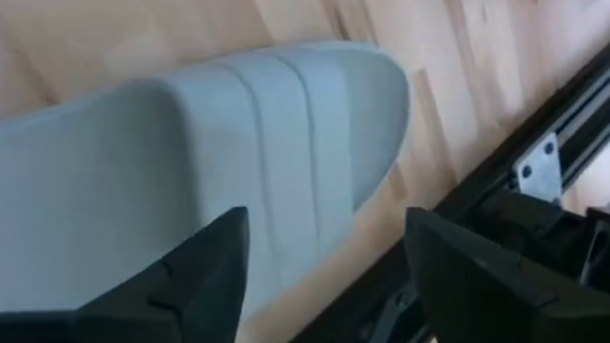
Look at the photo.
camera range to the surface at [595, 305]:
0.063 meters.
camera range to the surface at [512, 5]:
0.273 meters.
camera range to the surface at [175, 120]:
0.127 meters.
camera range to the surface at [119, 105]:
0.142 meters.
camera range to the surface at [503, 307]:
0.068 meters.
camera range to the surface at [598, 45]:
0.347 meters.
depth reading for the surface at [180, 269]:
0.069 meters.
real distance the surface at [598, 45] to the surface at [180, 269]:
0.412 meters.
